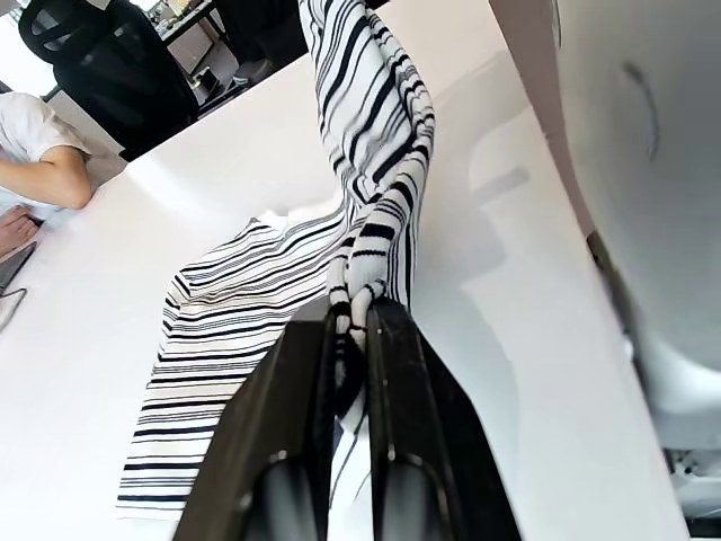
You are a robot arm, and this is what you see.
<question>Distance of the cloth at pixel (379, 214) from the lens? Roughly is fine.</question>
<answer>101mm</answer>
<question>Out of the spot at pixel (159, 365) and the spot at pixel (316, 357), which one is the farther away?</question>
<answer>the spot at pixel (159, 365)</answer>
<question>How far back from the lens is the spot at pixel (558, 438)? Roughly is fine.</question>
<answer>145mm</answer>
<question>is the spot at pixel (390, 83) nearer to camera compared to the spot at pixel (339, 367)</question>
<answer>no</answer>
